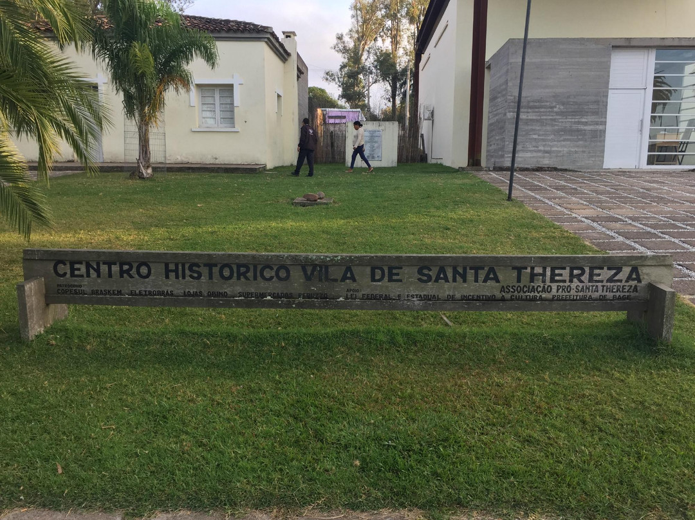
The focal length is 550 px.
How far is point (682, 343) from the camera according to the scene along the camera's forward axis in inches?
150

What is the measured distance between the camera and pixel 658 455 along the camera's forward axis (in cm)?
267

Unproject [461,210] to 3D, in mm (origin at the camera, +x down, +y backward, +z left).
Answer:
(-773, -8672, -1785)

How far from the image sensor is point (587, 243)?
6738mm

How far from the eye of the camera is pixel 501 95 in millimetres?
15289

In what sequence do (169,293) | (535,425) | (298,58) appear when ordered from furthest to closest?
(298,58) → (169,293) → (535,425)

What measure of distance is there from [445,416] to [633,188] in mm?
10233

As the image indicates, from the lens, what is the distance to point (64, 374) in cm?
353

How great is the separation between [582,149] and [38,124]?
14.1 metres

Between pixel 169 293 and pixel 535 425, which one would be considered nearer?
pixel 535 425

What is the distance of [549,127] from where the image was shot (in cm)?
1506

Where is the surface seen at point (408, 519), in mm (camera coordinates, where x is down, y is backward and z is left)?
(1083, -2309, -254)

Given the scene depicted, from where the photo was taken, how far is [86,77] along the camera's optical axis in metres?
5.04

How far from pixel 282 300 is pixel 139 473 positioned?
5.07 ft

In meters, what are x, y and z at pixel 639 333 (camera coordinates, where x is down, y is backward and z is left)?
(0.53, -3.99, -2.11)

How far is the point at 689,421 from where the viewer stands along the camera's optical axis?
2.97 m

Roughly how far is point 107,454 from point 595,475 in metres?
2.32

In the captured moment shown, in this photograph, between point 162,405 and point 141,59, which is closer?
point 162,405

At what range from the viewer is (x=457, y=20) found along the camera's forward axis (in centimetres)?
1728

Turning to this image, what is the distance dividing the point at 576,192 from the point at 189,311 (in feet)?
28.5

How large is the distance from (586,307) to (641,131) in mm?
14051

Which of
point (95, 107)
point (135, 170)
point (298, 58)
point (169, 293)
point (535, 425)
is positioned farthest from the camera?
point (298, 58)

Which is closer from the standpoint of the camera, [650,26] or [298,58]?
[650,26]
